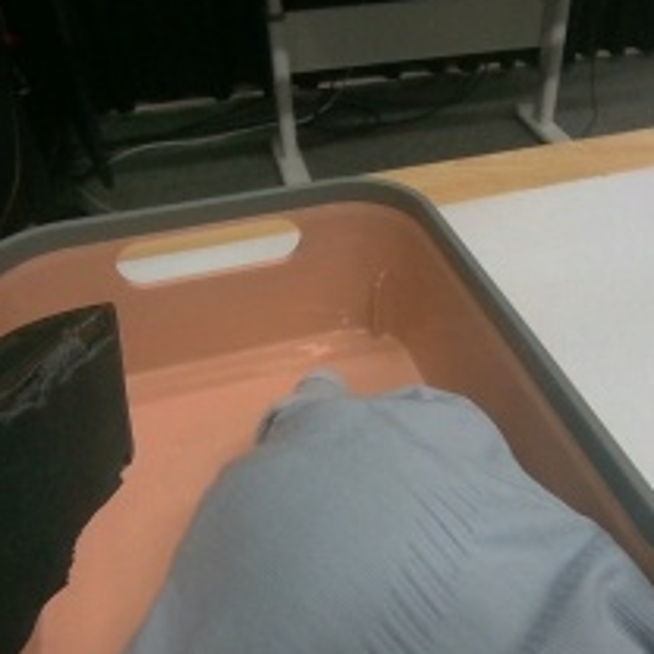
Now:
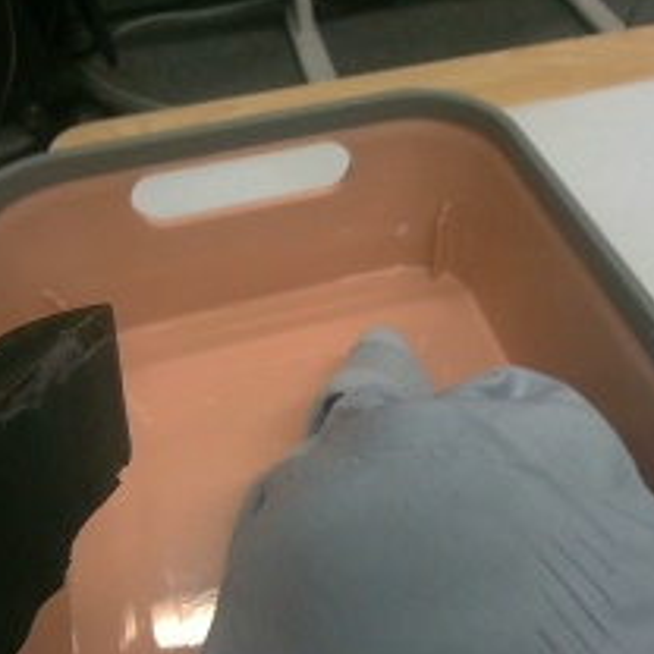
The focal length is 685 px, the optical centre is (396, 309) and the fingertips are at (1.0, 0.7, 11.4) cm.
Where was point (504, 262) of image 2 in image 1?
[427, 316]
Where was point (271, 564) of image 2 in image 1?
[211, 524]
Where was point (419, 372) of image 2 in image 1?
[350, 398]
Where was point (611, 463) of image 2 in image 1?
[488, 444]
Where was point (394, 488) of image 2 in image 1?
[311, 458]
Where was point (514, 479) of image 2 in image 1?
[406, 450]
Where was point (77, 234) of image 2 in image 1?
[70, 291]
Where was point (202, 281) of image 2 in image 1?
[175, 336]
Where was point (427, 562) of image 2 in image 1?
[330, 504]
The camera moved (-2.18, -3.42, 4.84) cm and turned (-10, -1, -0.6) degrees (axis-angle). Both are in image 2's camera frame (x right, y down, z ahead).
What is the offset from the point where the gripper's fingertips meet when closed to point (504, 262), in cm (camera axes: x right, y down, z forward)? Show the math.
In image 1: (427, 316)
Lens distortion: small
Without the rotation = (427, 316) rotated by (10, 1, 0.6) degrees = (440, 196)
Shift in y = 196 - 262 = -66 px
Pixels from centre = 196 - 309 = -113 px
Depth = (focal length · move down - pixels from centre · move ahead) / shift = (685 · (-3.42) - (-113) · 4.84) / (-66) = (-2342.7 - (-546.92)) / (-66) = -1795.78 / (-66) = 27.2 cm
Right of the camera = (x - centre x) · depth / focal length = (504 - 396) · 27.2 / 685 = 4.3 cm
Down from the camera = (y - centre y) · depth / focal length = (262 - 309) · 27.2 / 685 = -1.9 cm
Offset = (right, down, depth) - fingertips = (4.3, -1.9, 27.2) - (1.0, 0.7, 11.4) = (3.3, -2.6, 15.8) cm
Between the fingers? no
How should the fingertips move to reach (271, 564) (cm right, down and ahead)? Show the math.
In image 1: (211, 524)
Lens distortion: small
Without the rotation = (211, 524) rotated by (10, 1, 0.6) degrees = (229, 396)
Shift in y = 396 - 564 = -168 px
Pixels from centre = 396 - 309 = 87 px
Depth = (focal length · move down - pixels from centre · move ahead) / shift = (685 · (-3.42) - 87 · 4.84) / (-168) = (-2342.7 - 421.08) / (-168) = -2763.78 / (-168) = 16.5 cm
Right of the camera = (x - centre x) · depth / focal length = (271 - 396) · 16.5 / 685 = -3.0 cm
Down from the camera = (y - centre y) · depth / focal length = (564 - 309) · 16.5 / 685 = 6.1 cm
Offset = (right, down, depth) - fingertips = (-3.0, 6.1, 16.5) - (1.0, 0.7, 11.4) = (-4.0, 5.4, 5.1) cm
Between the fingers? no
